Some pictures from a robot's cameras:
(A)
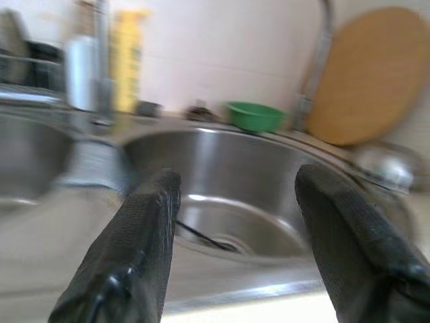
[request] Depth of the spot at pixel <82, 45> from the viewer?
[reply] Around 45.5 cm
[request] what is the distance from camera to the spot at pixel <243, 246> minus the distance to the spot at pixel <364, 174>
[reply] Around 7.0 cm
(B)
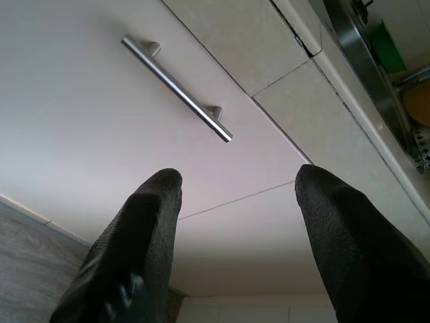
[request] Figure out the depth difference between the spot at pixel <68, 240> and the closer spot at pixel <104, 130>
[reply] Around 37.8 cm
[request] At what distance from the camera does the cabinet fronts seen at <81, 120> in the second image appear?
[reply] Around 37.7 cm
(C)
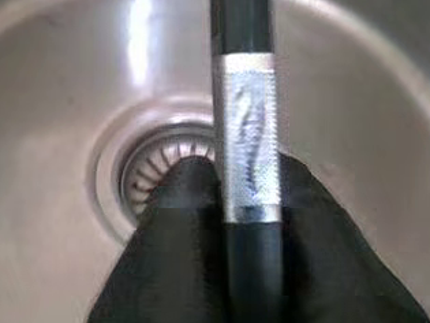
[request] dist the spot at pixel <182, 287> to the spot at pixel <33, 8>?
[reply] Around 32.9 cm
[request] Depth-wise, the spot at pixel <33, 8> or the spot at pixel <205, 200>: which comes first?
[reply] The spot at pixel <205, 200>
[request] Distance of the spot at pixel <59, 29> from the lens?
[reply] Around 35.8 cm
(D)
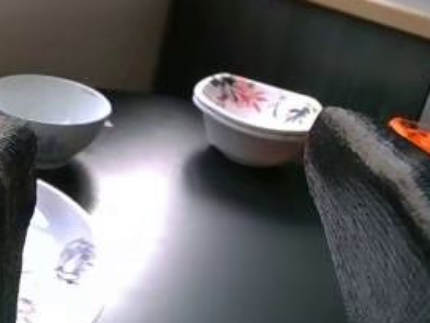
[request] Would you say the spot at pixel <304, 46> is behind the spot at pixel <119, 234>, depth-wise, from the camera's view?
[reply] Yes
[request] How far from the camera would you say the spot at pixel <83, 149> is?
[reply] Around 59.6 cm
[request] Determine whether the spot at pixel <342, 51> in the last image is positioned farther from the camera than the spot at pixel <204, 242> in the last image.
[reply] Yes
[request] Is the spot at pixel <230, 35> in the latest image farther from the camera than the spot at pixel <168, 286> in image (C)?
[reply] Yes
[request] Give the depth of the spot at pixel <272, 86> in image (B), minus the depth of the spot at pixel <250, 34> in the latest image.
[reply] -56.1 cm
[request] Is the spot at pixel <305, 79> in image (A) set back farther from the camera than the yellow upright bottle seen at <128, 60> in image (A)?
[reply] Yes
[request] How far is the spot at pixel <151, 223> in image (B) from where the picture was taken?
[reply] Around 6.2 cm
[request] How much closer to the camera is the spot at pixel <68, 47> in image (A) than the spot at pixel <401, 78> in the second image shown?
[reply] 27.3 cm
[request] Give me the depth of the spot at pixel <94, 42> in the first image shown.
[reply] Around 45.7 cm
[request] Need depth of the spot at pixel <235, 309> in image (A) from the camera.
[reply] Around 16.5 cm
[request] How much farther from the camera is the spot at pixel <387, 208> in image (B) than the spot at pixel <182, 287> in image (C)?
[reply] 29.6 cm
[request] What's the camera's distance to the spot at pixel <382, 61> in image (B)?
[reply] Around 66.6 cm
